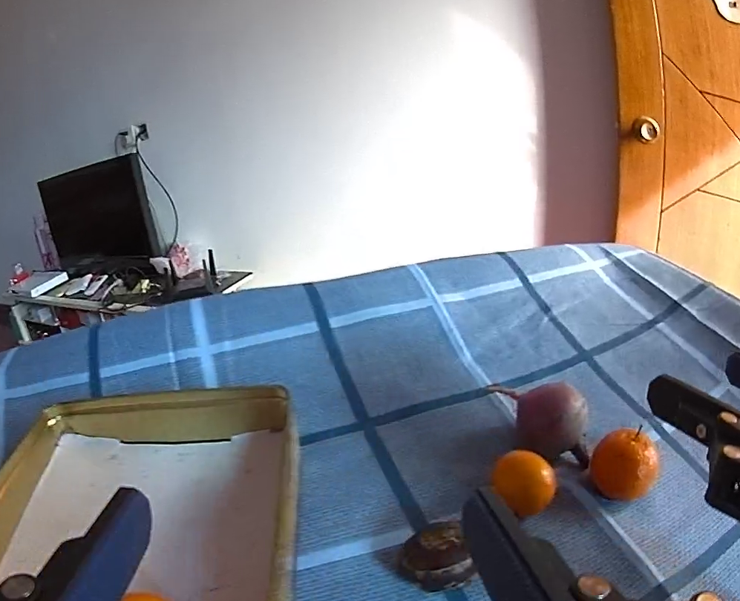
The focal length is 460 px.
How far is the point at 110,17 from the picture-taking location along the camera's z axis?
1.410 metres

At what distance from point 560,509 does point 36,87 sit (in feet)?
8.716

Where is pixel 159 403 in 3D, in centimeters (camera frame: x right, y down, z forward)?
(-14.6, 7.0, 28.7)

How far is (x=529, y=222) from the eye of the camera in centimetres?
123.9

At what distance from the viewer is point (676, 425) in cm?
15.0

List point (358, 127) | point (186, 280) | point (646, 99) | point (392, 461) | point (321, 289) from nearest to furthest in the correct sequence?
1. point (392, 461)
2. point (321, 289)
3. point (646, 99)
4. point (358, 127)
5. point (186, 280)

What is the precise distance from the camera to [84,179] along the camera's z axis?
160.0cm

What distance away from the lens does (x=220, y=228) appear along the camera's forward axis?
1.649 metres

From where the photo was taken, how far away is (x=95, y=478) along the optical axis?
26.0cm

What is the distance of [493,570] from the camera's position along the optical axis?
0.279ft

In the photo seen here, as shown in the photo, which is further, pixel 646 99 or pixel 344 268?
pixel 344 268

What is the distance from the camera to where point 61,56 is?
1.573 m

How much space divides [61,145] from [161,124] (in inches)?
30.01

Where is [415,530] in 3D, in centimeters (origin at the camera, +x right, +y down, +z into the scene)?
(2.9, 12.8, 23.2)

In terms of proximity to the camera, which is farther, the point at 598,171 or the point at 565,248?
the point at 598,171

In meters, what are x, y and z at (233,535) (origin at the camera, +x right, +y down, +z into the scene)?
(-0.076, 0.133, 0.224)

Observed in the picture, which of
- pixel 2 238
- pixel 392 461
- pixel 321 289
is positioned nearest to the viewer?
pixel 392 461

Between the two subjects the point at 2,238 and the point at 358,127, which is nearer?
the point at 358,127

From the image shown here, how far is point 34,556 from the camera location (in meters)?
0.190

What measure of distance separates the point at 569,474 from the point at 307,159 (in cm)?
132.6

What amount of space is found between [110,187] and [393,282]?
160.7 cm

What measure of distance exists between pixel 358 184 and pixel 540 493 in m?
1.259

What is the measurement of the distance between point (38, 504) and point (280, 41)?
1426 mm
